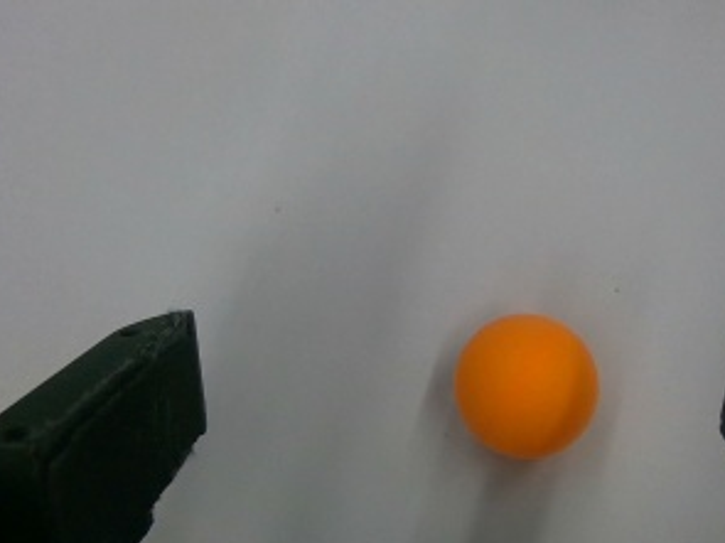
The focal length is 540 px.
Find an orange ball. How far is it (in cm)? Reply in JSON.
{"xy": [524, 374], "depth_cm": 14.0}
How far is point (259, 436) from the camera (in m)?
0.184
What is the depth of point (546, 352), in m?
0.142
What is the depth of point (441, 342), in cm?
18.3
